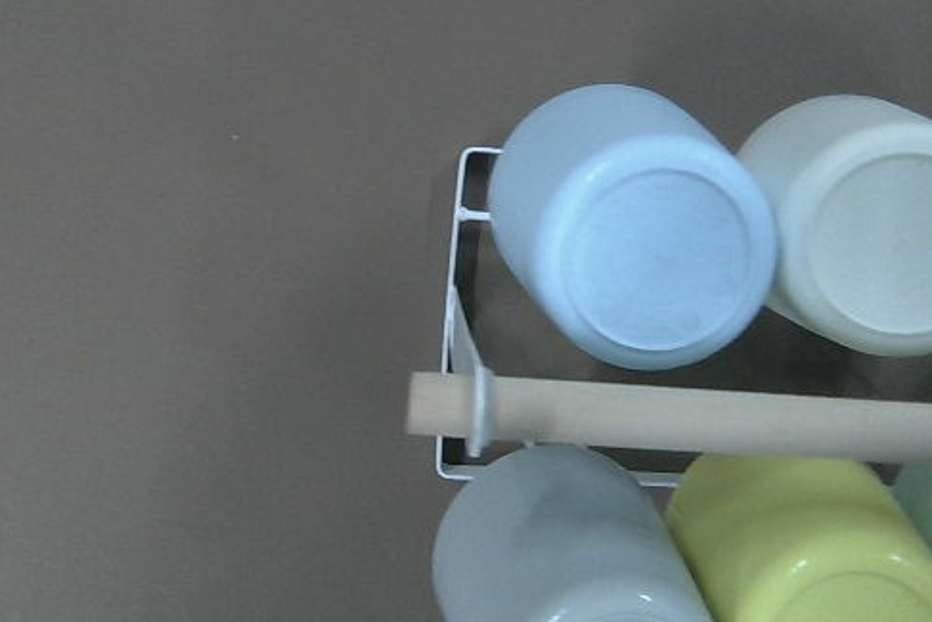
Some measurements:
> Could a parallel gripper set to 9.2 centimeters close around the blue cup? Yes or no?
Yes
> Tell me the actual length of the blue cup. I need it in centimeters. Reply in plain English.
Probably 9.2 centimeters.
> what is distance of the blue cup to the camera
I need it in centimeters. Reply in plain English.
Somewhere near 23.6 centimeters.
